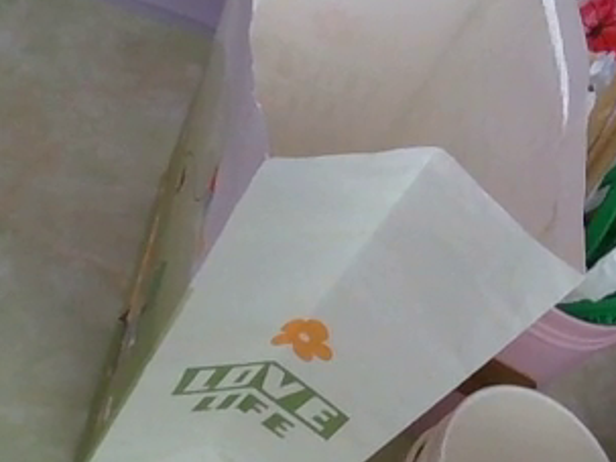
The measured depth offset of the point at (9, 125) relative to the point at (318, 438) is 169 millimeters.
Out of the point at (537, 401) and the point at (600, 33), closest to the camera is the point at (537, 401).
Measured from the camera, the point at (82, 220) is 481 millimeters away.
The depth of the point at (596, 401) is 545 millimeters.
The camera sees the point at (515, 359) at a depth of 394 millimeters.
